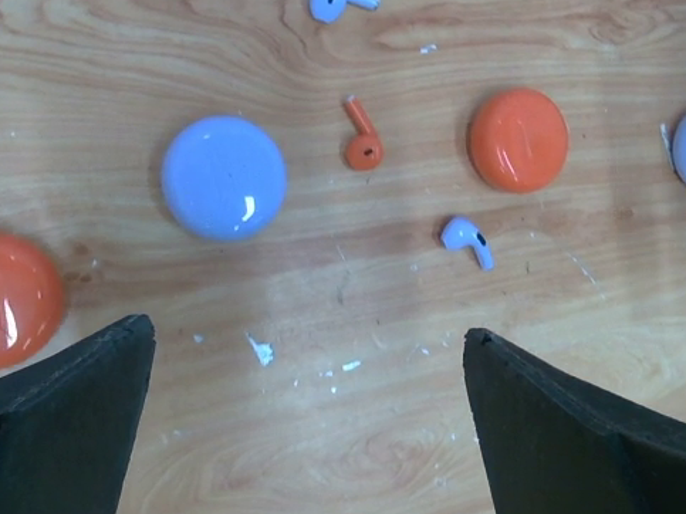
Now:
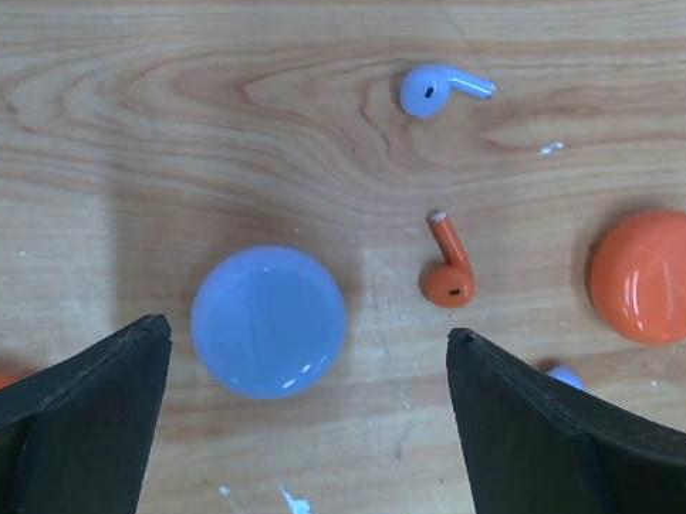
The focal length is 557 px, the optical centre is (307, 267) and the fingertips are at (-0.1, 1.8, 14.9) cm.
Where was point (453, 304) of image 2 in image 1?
[368, 166]
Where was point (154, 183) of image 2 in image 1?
[120, 75]
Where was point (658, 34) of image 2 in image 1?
out of view
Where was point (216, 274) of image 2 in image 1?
[179, 141]
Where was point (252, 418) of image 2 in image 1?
[215, 272]
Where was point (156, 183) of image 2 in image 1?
[123, 75]
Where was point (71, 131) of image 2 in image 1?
[51, 33]
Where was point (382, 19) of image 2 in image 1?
out of view
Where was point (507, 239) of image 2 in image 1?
[404, 119]
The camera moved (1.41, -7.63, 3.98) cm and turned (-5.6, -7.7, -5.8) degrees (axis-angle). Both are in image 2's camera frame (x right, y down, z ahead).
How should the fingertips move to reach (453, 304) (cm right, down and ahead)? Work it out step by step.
Same point in image 1: (368, 166)
Lens distortion: small
Corrected for the turn = (368, 166) rotated by (5.6, 7.7, 5.8) degrees = (461, 116)
Parallax in y = 116 − 304 = -188 px
Pixels from centre = 116 − 267 = -151 px
Depth = (focal length × move down − pixels from centre × move ahead) / parallax = (557 × (-7.63) − (-151) × 3.98) / (-188) = (-4249.91 − (-600.98)) / (-188) = -3648.93 / (-188) = 19.4 cm
Right of the camera = (x − centre x) × depth / focal length = (453 − 307) × 19.4 / 557 = 5.1 cm
Down from the camera = (y − centre y) × depth / focal length = (304 − 267) × 19.4 / 557 = 1.3 cm
From the fingertips = (right, down, depth) − fingertips = (5.1, 1.3, 19.4) − (-0.1, 1.8, 14.9) = (5.2, -0.5, 4.5) cm
Would the fingertips close on that exact spot? no
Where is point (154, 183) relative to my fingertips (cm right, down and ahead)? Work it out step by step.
Same point in image 1: (120, 75)
Lens distortion: small
Corrected for the turn = (120, 75) rotated by (5.6, 7.7, 5.8) degrees = (217, 5)
Parallax in y = 5 − 183 = -178 px
Pixels from centre = 5 − 267 = -262 px
Depth = (focal length × move down − pixels from centre × move ahead) / parallax = (557 × (-7.63) − (-262) × 3.98) / (-178) = (-4249.91 − (-1042.76)) / (-178) = -3207.15 / (-178) = 18.0 cm
Right of the camera = (x − centre x) × depth / focal length = (154 − 307) × 18.0 / 557 = -4.9 cm
Down from the camera = (y − centre y) × depth / focal length = (183 − 267) × 18.0 / 557 = -2.7 cm
From the fingertips = (right, down, depth) − fingertips = (-4.9, -2.7, 18.0) − (-0.1, 1.8, 14.9) = (-4.8, -4.5, 3.1) cm
Would the fingertips close on that exact spot? no
